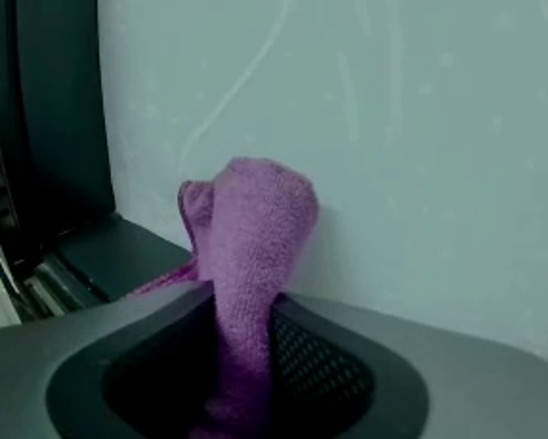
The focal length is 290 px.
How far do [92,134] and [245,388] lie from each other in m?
0.181

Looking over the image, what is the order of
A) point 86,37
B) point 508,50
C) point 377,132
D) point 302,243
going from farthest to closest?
point 86,37 > point 302,243 > point 377,132 > point 508,50

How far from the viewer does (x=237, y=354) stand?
104 millimetres

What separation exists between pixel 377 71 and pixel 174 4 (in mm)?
102

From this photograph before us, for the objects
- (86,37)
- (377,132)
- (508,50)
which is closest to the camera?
(508,50)

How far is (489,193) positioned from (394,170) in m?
0.033

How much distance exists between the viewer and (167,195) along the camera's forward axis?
0.554 ft

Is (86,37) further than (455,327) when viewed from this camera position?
Yes

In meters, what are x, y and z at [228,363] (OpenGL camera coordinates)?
(-0.016, -0.053, -0.104)

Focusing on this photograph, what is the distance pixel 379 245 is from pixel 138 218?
0.530ft

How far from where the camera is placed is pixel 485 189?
0.083 meters

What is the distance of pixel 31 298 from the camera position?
14.5 cm

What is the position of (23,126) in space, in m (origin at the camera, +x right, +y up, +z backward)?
(-0.150, 0.047, -0.131)

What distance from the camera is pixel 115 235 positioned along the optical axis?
0.186m

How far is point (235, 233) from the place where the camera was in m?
0.107

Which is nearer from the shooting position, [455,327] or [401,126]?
[401,126]

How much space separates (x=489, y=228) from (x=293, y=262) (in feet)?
0.233

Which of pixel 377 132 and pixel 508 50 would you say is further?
pixel 377 132

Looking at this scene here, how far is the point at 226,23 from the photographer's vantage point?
100 millimetres

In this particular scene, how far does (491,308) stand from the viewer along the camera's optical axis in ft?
0.326

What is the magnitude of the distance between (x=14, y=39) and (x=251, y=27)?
0.467 ft

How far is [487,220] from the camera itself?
8.7 cm

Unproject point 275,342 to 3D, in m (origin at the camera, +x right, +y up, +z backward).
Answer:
(0.001, -0.045, -0.105)
